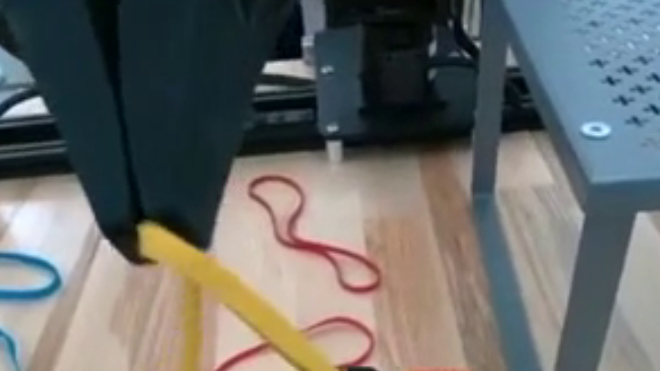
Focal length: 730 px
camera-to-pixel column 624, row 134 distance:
24.7 cm
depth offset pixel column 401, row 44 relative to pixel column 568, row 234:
9.0 cm
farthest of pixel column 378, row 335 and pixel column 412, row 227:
pixel column 412, row 227
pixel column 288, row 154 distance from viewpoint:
57.1 cm
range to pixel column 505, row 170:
52.4 cm
